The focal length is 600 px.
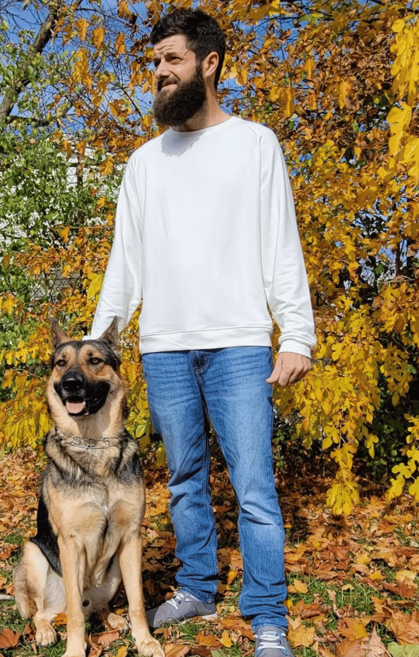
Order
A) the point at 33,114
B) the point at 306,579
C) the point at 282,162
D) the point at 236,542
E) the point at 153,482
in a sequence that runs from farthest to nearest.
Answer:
the point at 33,114 → the point at 153,482 → the point at 236,542 → the point at 306,579 → the point at 282,162

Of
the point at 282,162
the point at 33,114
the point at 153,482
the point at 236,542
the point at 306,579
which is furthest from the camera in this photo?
the point at 33,114

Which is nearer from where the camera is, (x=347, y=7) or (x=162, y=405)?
(x=162, y=405)

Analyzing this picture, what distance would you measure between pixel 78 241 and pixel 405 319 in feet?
9.08

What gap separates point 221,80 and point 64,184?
11.5ft

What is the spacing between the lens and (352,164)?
4.97m

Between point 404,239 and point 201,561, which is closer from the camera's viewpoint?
point 201,561

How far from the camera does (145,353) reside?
2813 millimetres

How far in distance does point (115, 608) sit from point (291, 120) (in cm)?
359

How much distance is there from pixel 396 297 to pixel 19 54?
5.74 m

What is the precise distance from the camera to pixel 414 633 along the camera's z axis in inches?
110

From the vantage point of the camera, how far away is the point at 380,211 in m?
4.01

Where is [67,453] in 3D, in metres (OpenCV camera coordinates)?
(-0.69, 0.60, 2.83)

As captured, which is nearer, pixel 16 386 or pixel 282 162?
pixel 282 162

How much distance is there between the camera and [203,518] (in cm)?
291

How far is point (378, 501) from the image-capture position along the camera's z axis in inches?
203

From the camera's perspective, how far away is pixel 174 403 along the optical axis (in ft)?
9.03

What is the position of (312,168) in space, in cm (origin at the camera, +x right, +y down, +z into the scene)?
(72, -111, 421)

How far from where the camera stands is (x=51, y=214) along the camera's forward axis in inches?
278

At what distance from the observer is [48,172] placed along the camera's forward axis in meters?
6.99

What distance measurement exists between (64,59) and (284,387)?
17.2 ft

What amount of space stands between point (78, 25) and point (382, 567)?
4.02 meters

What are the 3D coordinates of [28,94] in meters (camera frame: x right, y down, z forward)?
(-2.15, -2.78, 7.12)
